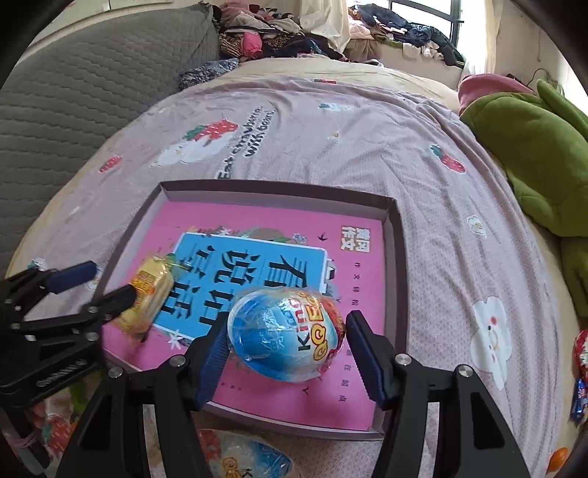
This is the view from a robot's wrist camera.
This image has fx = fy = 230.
Input: Are the camera and the packet at pixel (x=150, y=294) separated by more than 3 in? (Y/N)
Output: Y
Input: Estimate how far from the lens the blue wrapped toy egg at pixel (x=279, y=338) is.
Output: 3.7 in
Input: Need depth of the point at (x=417, y=225) from the camera.
Output: 9.2 in
Input: Could you estimate how far the point at (x=454, y=375) is from the camera?
Output: 2.4 in
Input: Distance of the point at (x=113, y=265) from the lens?
Output: 8.0 in
